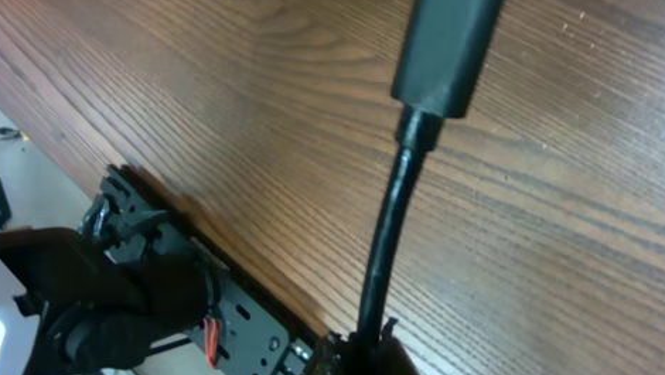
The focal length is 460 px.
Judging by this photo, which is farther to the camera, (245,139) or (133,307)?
(245,139)

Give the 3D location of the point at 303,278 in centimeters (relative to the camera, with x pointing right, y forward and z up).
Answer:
(-2.2, 36.5, -7.1)

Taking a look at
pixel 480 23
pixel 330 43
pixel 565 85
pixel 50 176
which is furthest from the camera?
pixel 50 176

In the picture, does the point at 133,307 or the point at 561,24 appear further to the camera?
the point at 133,307

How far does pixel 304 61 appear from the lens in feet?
1.190

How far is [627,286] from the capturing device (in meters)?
0.251

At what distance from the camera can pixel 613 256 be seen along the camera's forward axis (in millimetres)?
254

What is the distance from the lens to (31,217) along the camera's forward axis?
7.891 feet

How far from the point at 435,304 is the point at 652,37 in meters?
0.209

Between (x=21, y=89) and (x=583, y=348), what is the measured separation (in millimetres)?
638

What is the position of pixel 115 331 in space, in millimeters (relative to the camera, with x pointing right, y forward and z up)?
(-126, 277, -84)

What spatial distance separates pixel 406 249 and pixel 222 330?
0.164m

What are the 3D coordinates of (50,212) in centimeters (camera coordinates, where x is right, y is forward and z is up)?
(-135.0, 231.5, -12.3)

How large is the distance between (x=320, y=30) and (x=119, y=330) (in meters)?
0.247

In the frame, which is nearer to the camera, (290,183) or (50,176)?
(290,183)

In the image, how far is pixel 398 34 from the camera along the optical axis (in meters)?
0.322

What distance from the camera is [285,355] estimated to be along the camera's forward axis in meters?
0.347

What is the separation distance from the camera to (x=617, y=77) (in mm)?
253

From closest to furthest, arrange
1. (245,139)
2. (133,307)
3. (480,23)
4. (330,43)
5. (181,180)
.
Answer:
(480,23) → (133,307) → (330,43) → (245,139) → (181,180)

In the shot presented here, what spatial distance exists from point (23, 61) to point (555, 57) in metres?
0.582

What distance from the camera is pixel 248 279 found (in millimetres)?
384

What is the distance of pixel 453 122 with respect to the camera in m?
0.302

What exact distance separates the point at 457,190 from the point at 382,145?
6.4 centimetres
